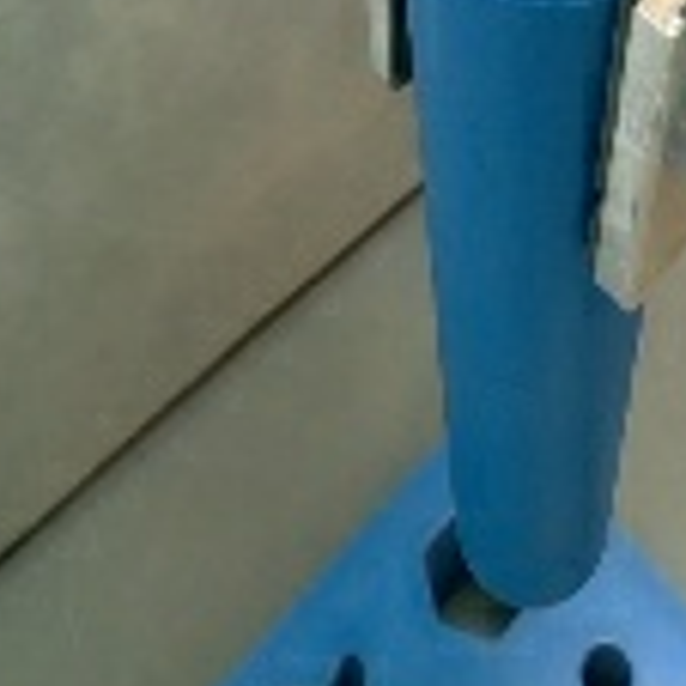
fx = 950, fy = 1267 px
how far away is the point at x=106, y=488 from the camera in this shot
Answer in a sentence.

Its depth is about 45.0 cm.

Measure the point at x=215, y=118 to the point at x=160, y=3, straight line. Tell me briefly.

Somewhere around 4.6 cm.

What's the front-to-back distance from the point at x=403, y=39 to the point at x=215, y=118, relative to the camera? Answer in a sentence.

The point at x=215, y=118 sits 31.3 cm further back.

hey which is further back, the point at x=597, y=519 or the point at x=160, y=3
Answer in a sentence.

It would be the point at x=160, y=3.

